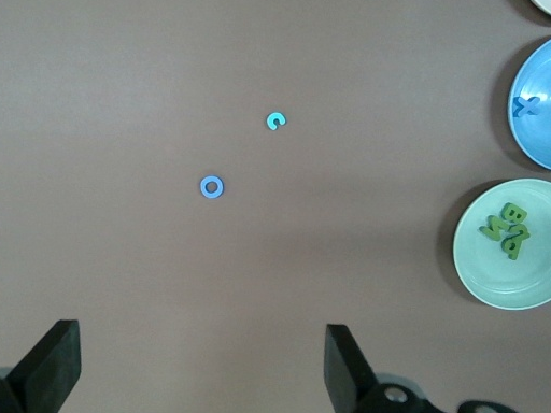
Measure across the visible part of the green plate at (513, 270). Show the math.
Actual size ≈ 19.5 cm
Opposite edges: (511, 181), (511, 309)
Size in pixels = 309 - 181 = 128 px
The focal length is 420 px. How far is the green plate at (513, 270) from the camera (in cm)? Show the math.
Depth = focal length * actual size / size in pixels = 420 * 19.5 / 128 = 64.0 cm
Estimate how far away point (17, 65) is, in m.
0.590
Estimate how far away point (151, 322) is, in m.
0.644
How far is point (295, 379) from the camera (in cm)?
65.8
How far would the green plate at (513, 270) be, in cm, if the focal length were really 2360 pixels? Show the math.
Depth = focal length * actual size / size in pixels = 2360 * 19.5 / 128 = 359.5 cm
